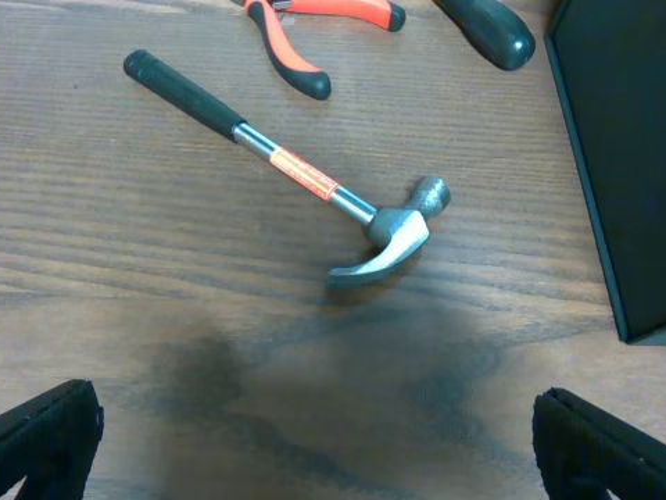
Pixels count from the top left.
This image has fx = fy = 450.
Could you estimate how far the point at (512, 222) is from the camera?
About 203 millimetres.

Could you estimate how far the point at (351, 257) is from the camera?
About 194 millimetres.

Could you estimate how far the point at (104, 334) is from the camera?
About 177 millimetres.

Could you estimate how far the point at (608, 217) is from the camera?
About 190 millimetres.

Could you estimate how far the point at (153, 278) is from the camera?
About 188 millimetres.

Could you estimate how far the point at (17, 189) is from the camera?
About 207 millimetres.

